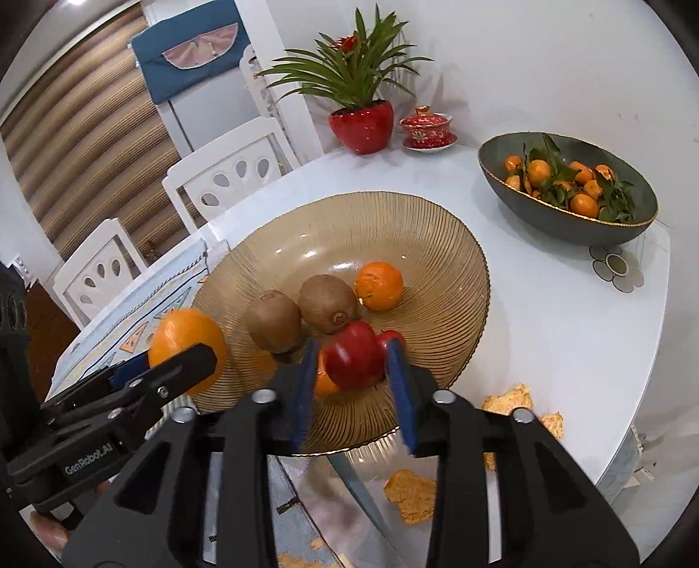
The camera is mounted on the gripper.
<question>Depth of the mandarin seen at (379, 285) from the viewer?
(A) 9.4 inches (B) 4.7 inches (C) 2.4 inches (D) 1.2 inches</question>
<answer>A</answer>
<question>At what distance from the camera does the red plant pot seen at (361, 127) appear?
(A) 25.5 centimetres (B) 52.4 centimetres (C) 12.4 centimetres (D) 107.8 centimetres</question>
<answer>B</answer>
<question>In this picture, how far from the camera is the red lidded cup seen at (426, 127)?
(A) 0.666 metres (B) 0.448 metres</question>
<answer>B</answer>
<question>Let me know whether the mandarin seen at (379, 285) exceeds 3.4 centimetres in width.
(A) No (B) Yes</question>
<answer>B</answer>
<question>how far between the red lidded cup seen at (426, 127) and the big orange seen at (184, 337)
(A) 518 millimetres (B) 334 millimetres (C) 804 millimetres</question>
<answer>A</answer>
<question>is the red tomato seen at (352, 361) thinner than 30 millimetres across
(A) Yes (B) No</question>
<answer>B</answer>
